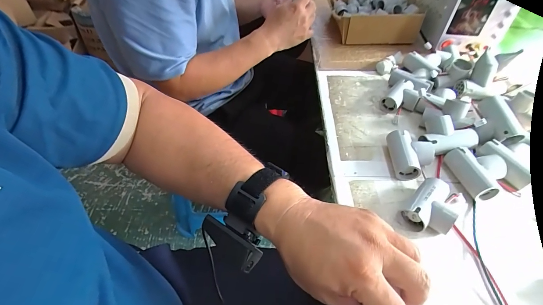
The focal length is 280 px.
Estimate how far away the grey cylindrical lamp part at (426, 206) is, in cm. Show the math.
Endpoints: (414, 192), (455, 221)
Actual span ≈ 6.3 cm
Apparent span = √((455 - 414)² + (221 - 192)²) = 50 px
Depth = focal length × actual span / apparent span = 280 × 6.3 / 50 = 35.3 cm
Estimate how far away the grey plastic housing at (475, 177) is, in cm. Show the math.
Endpoints: (452, 149), (491, 198)
Actual span ≈ 8.8 cm
Apparent span = √((491 - 452)² + (198 - 149)²) = 63 px
Depth = focal length × actual span / apparent span = 280 × 8.8 / 63 = 39.1 cm
